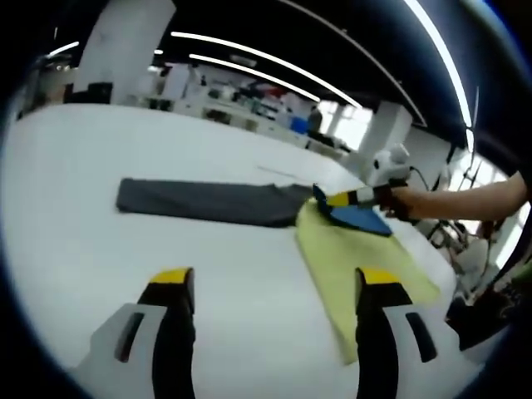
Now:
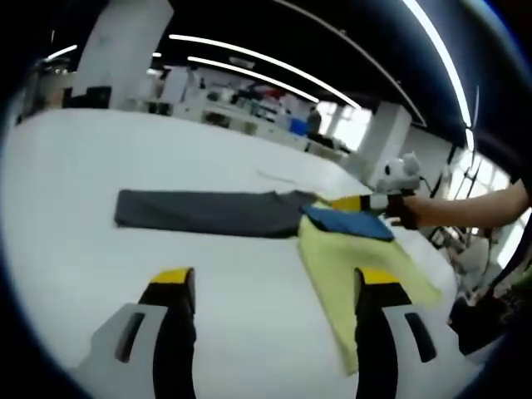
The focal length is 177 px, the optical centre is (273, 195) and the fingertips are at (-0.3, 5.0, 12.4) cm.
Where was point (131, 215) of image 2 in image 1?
[133, 201]
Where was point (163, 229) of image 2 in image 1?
[164, 215]
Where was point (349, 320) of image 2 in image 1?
[349, 317]
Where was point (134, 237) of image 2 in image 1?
[135, 224]
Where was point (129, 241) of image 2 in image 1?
[130, 230]
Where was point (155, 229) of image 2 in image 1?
[157, 215]
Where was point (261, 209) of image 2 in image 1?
[260, 199]
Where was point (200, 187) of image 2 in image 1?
[201, 178]
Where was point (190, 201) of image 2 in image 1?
[191, 190]
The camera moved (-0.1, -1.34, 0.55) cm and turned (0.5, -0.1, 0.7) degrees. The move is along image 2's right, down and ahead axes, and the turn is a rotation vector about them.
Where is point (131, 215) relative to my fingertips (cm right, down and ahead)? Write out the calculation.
Match in image 1: (133, 201)
Lens distortion: too large to triangulate
Depth ≈ 18.6 cm
Right of the camera ≈ -19.7 cm
Down from the camera ≈ 2.7 cm
From the fingertips = (right, down, depth) - fingertips = (-19.7, 2.7, 18.6) - (-0.3, 5.0, 12.4) = (-19.4, -2.3, 6.2) cm
Would closing now pinch that exact spot? no
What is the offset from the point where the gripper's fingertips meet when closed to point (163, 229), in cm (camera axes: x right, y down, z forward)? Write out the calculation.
Match in image 1: (164, 215)
Lens distortion: too large to triangulate
Depth ≈ 19.8 cm
Right of the camera ≈ -14.5 cm
Down from the camera ≈ 4.4 cm
From the fingertips = (right, down, depth) - fingertips = (-14.5, 4.4, 19.8) - (-0.3, 5.0, 12.4) = (-14.2, -0.6, 7.4) cm
Would closing now pinch that exact spot? no
